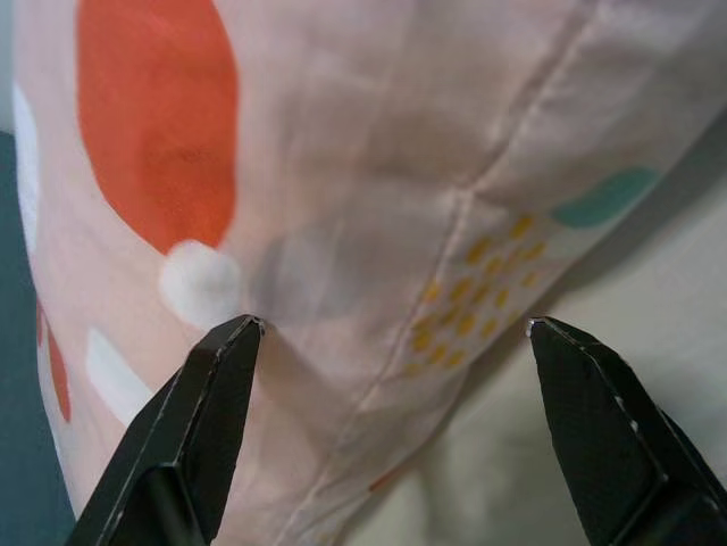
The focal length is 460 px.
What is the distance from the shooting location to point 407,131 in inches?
2.83

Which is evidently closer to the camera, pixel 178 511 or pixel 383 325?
pixel 178 511

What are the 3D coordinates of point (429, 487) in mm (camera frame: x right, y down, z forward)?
(27, 93, 197)

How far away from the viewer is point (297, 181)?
83 millimetres

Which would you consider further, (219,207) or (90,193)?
(90,193)

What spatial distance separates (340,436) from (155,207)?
72 millimetres

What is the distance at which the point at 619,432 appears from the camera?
0.249 ft

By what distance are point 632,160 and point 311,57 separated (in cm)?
5.8

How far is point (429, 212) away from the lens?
0.080 metres

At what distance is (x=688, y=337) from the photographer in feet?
0.452

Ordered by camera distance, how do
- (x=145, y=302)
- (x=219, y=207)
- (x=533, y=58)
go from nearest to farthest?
(x=533, y=58) → (x=219, y=207) → (x=145, y=302)

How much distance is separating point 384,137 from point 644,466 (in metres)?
0.064

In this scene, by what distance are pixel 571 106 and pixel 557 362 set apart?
5.2 centimetres

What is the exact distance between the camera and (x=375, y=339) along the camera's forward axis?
0.100 m

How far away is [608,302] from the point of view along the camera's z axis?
0.145m

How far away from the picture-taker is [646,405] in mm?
76

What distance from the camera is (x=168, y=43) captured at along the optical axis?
0.297ft

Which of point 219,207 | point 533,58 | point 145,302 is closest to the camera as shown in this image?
point 533,58

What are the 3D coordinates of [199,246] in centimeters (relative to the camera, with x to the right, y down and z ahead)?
(-3.8, -0.5, 10.5)

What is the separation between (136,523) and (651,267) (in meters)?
0.145

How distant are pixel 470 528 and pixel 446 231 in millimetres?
155

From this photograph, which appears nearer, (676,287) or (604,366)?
(604,366)

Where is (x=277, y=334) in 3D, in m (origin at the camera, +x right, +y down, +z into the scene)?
(-0.020, 0.015, 0.105)
